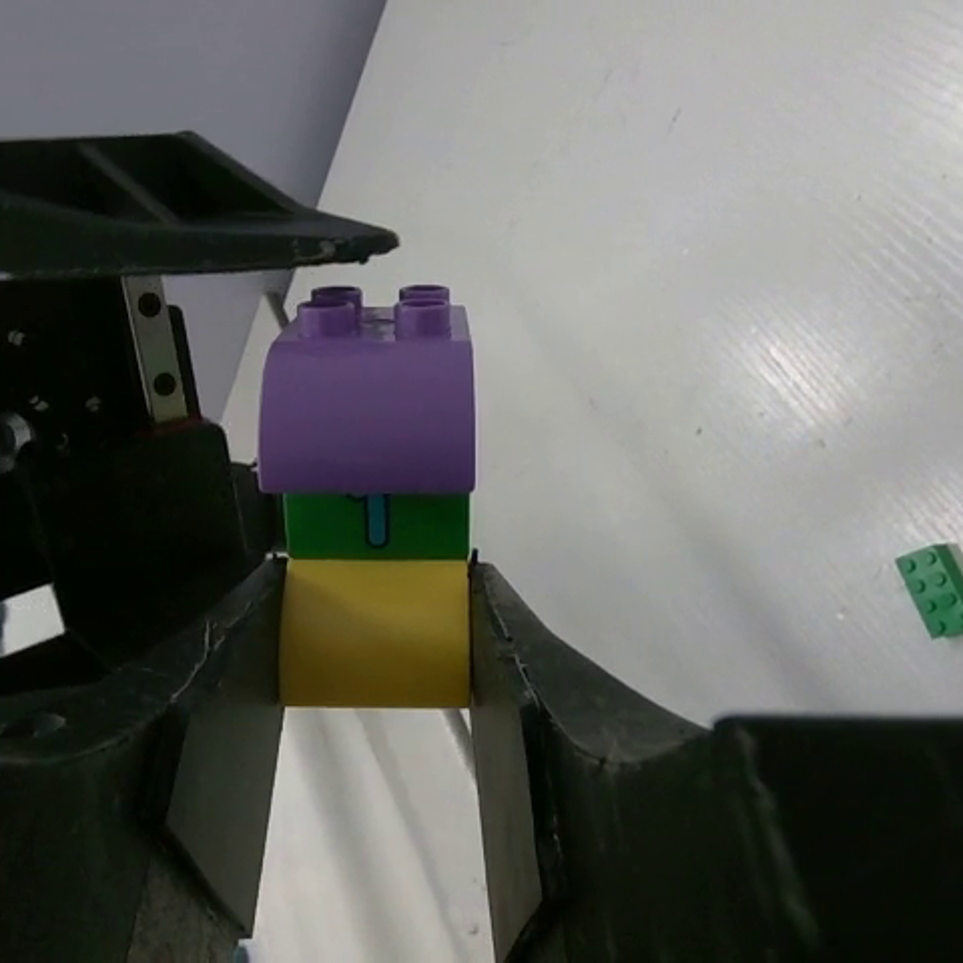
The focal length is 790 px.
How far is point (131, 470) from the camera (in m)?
0.190
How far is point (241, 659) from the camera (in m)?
0.102
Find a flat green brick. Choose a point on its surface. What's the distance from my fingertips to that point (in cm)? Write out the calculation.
Where the fingertips would meet: at (379, 575), depth ≈ 14.9 cm
Flat green brick: at (943, 594), depth ≈ 28.3 cm
Ahead = object depth − fingertip depth = 28.3 − 14.9 = 13.4 cm
Right of the fingertips ≈ 20.0 cm
Down from the fingertips ≈ 2.4 cm
Distance = √(ahead² + right² + down²) = √(13.4² + 20.0² + 2.4²) = 24.2 cm
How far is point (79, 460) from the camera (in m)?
0.185
